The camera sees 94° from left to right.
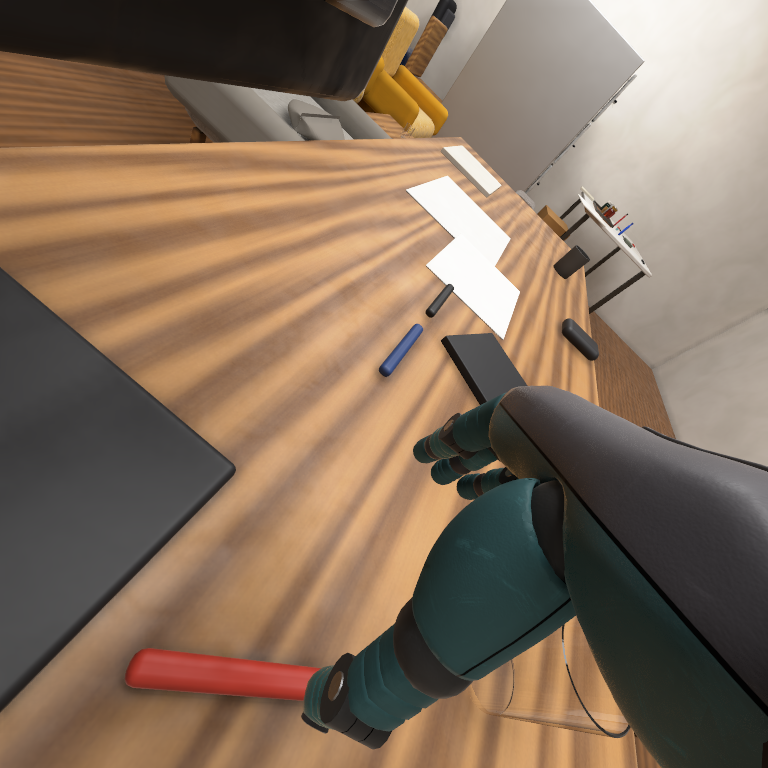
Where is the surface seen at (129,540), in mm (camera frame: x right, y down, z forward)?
(-145, 89, 203)

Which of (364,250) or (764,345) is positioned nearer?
(364,250)

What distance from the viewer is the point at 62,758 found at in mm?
160

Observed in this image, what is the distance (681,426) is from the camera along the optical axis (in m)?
3.65

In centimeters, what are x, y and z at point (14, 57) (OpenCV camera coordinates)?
(-140.6, -124.3, 135.7)

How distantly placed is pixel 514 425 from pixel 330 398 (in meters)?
0.27

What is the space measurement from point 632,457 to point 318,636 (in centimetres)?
25.3

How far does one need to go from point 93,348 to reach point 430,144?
1258 mm

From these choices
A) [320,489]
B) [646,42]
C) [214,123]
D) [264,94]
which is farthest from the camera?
[646,42]

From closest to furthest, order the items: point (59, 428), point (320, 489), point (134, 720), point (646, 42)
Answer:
point (134, 720)
point (59, 428)
point (320, 489)
point (646, 42)

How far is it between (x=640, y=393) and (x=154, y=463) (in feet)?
14.84

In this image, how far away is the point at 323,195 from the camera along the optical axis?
0.58m

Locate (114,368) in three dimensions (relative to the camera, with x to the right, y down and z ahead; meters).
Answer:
(-0.187, -0.011, 0.248)

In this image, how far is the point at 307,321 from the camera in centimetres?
39.9

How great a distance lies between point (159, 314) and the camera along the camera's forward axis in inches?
11.89

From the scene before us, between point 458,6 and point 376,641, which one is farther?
point 458,6

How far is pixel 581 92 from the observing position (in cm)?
284.1

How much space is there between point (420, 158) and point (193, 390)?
3.329ft

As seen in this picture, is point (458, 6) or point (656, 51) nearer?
point (656, 51)

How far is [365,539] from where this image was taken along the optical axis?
0.30m

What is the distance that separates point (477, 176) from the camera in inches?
49.19

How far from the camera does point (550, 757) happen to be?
0.29m

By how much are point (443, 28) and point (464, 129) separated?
0.94 metres
